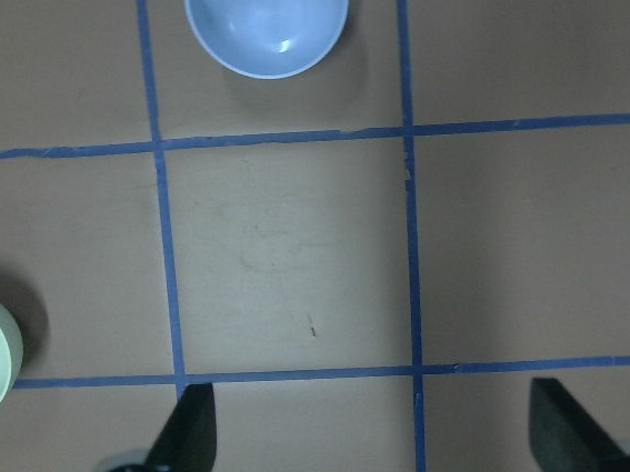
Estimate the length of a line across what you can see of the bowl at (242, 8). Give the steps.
Actual size ≈ 13.4 cm
Opposite edges: (186, 8), (347, 8)
Size in the image = 347 - 186 = 161 px
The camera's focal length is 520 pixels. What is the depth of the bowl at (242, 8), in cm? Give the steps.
Distance from the camera = focal length · actual size / size in the image = 520 · 13.4 / 161 = 43.3 cm
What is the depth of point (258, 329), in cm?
52.0
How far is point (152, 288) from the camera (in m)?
0.517
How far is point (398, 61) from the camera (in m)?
0.485
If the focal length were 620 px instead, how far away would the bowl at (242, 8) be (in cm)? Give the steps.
Distance from the camera = focal length · actual size / size in the image = 620 · 13.4 / 161 = 51.6 cm
